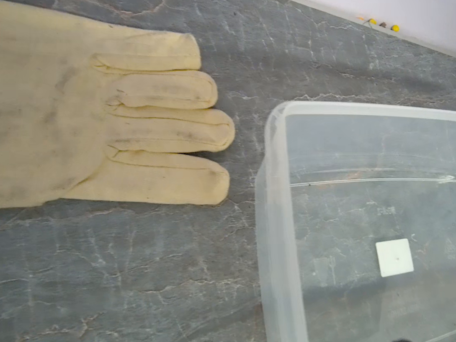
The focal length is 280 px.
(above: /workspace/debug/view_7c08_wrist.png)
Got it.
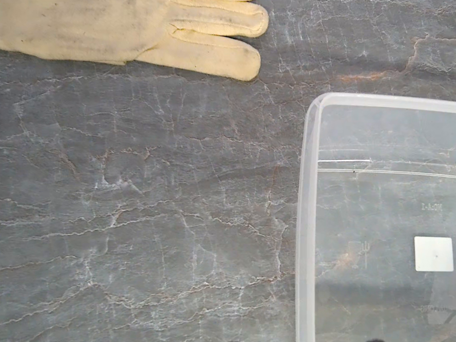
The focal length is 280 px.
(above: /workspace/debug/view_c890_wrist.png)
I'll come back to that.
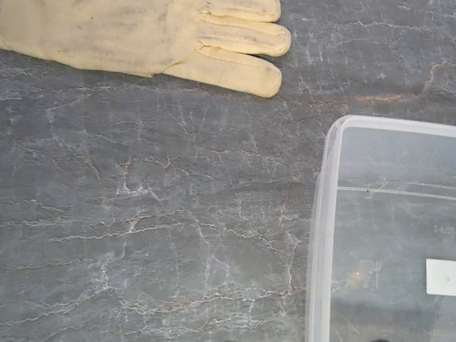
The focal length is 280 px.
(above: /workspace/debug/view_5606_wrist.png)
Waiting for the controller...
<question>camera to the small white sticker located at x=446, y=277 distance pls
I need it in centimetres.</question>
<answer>21.9 cm</answer>
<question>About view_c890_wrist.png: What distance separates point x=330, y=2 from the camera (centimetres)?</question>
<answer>29.2 cm</answer>
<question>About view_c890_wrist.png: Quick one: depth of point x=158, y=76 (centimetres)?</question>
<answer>28.1 cm</answer>
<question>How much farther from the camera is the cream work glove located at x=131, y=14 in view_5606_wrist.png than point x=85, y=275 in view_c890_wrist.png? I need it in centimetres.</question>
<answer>5.2 cm</answer>
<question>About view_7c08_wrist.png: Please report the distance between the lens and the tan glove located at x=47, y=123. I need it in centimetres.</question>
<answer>22.1 cm</answer>
